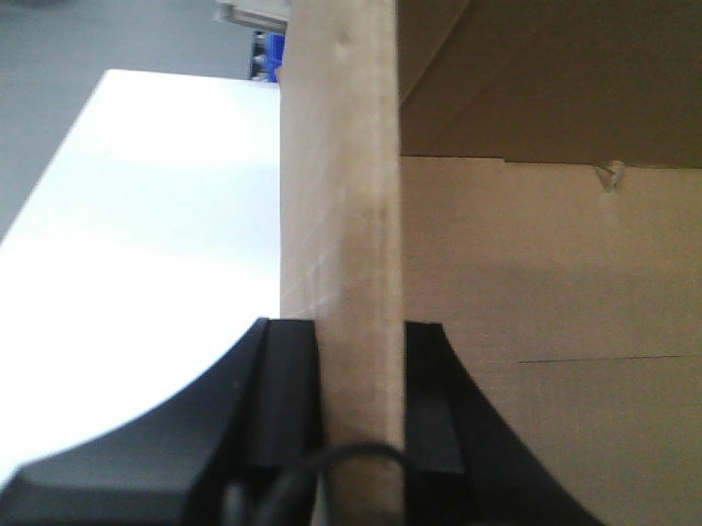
(1) What's the depth to the white table at (133, 219), in cm?
Solution: 61.5
(2) Does pixel (154, 81) lie farther from the camera than pixel (376, 416)?
Solution: Yes
(3) hey which is further back, pixel (153, 173) or pixel (553, 507)
Solution: pixel (153, 173)
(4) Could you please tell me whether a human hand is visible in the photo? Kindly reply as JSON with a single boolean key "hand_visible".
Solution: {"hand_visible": false}
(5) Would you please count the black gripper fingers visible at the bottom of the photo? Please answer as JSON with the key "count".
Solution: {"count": 2}
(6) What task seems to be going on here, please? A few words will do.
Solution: Gripping the side of a cardboard box
